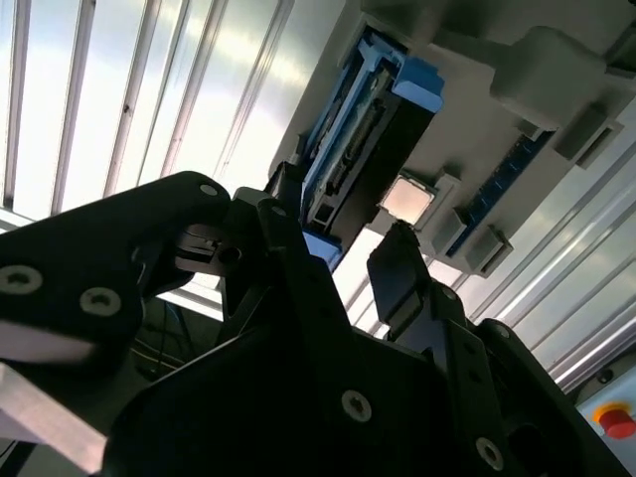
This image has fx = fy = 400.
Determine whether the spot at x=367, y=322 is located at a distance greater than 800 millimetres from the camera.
nope
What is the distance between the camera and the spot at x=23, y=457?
Somewhere near 981 millimetres.
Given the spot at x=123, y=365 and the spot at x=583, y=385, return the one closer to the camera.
That would be the spot at x=123, y=365.
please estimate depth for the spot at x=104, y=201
Close to 84 millimetres.
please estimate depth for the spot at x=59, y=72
Close to 287 millimetres.
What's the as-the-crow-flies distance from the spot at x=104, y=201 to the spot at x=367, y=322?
Somewhere around 350 millimetres.
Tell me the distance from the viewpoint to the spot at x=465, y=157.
It's 300 millimetres away.
